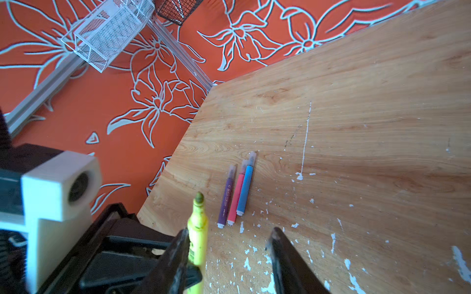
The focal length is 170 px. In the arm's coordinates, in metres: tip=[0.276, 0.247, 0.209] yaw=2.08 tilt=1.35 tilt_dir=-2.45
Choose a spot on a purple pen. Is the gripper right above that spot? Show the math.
Purple pen: pixel (226, 201)
Going straight down, the gripper lands at: (332, 283)
Offset right in the picture ≈ -0.153 m
Offset up in the picture ≈ 0.146 m
Picture right, in the arm's axes = (cos(yaw), sin(yaw)) = (cos(2.08), sin(2.08)) = (-0.487, 0.873)
Picture up, in the arm's axes = (-sin(yaw), cos(yaw)) = (-0.873, -0.487)
Move = offset right × picture right + offset up × picture up = -0.153 × (-0.487, 0.873) + 0.146 × (-0.873, -0.487) = (-0.053, -0.205) m
Goal = tip + move = (0.276, 0.247) + (-0.053, -0.205) = (0.223, 0.042) m
Length of the move = √((-0.053)² + (-0.205)²) = 0.212 m
Lined up (within 0.02 m)? 0.212 ≥ 0.02, so no
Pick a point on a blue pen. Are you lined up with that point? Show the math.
Blue pen: pixel (244, 193)
Going straight down, the gripper lands at: (332, 283)
Offset right in the picture ≈ -0.104 m
Offset up in the picture ≈ 0.145 m
Picture right, in the arm's axes = (cos(yaw), sin(yaw)) = (cos(2.08), sin(2.08)) = (-0.487, 0.873)
Picture up, in the arm's axes = (-sin(yaw), cos(yaw)) = (-0.873, -0.487)
Move = offset right × picture right + offset up × picture up = -0.104 × (-0.487, 0.873) + 0.145 × (-0.873, -0.487) = (-0.076, -0.161) m
Goal = tip + move = (0.276, 0.247) + (-0.076, -0.161) = (0.200, 0.086) m
Length of the move = √((-0.076)² + (-0.161)²) = 0.178 m
Lined up (within 0.02 m)? 0.178 ≥ 0.02, so no
